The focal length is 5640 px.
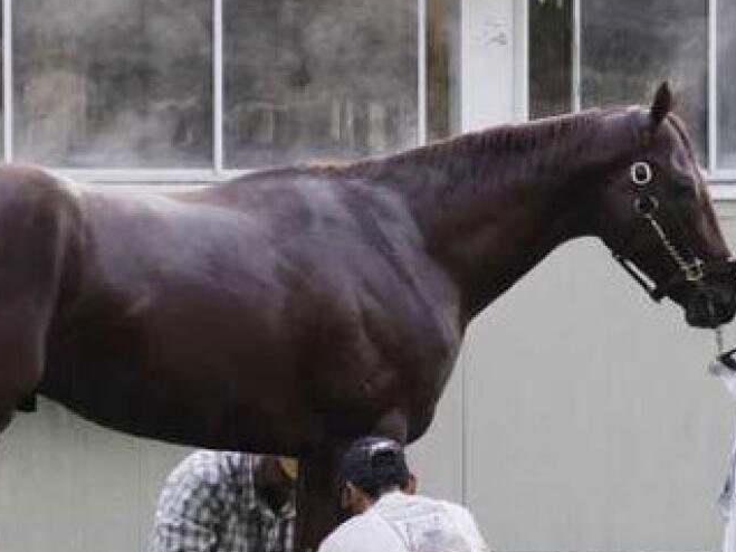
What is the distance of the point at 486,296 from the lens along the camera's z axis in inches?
707

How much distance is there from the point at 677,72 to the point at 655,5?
0.35 m

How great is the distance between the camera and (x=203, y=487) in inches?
701

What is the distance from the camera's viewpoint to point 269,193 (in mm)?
17581

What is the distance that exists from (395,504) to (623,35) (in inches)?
456

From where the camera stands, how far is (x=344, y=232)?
687 inches

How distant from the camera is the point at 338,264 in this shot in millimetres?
17307

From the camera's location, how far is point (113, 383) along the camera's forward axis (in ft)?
54.9

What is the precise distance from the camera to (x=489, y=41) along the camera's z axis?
27.0 metres

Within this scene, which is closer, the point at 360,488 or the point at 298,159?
the point at 360,488

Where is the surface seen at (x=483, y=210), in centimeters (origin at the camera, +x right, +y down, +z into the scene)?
(36, -21, 1778)

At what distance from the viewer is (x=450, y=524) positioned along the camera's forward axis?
52.9ft

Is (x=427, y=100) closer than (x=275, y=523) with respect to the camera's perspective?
No

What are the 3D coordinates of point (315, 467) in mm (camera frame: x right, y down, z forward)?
(-160, 584, 17210)

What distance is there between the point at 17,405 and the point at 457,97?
1074 centimetres

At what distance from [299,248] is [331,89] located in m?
9.73

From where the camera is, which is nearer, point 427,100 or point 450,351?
point 450,351

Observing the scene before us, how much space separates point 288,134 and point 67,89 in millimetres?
1119

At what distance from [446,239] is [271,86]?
9.18 metres

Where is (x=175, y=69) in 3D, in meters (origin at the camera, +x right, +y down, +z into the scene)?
(-0.91, -0.97, 26.69)

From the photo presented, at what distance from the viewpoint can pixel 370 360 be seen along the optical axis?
17199 mm
